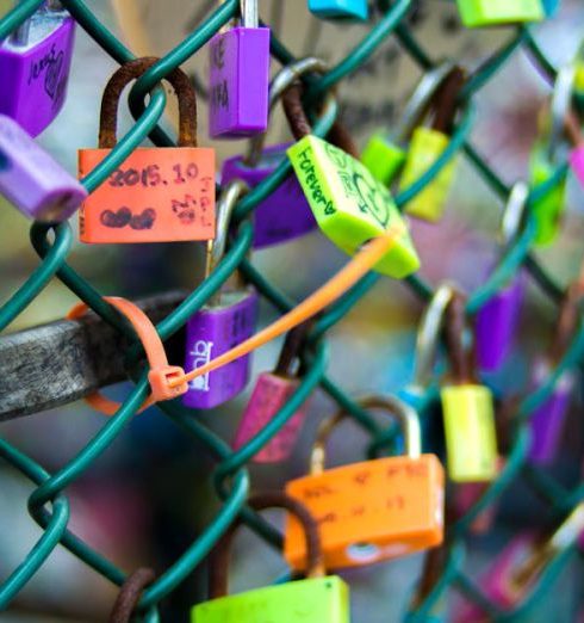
Query: Estimate depth: the purple padlock near column 278, row 204. Use cm. Roughly is fine.
Result: Approximately 48 cm
Query: What distance is the orange padlock near column 150, row 177 from the camera at in cm? Roughly is fine.
Result: Approximately 42 cm
Query: What distance separates the magenta padlock near column 221, row 325 from the camera in cm? Roughly is fine.
Result: Approximately 46 cm
Query: checking depth order, the point at column 446, row 98 or the green padlock near column 345, row 192 nearer the camera?
Result: The green padlock near column 345, row 192
Query: Between the pink padlock near column 273, row 402 and the orange zip tie near column 308, row 303, which is further from where the shot was taken?
Result: The pink padlock
